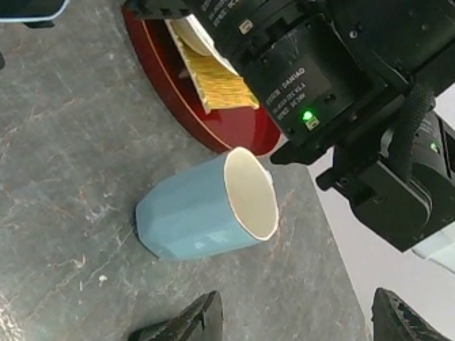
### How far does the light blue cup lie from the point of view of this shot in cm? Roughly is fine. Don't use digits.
Forty-two centimetres

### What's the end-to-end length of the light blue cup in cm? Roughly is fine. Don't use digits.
Thirteen centimetres

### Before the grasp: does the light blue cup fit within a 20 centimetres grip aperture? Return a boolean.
True

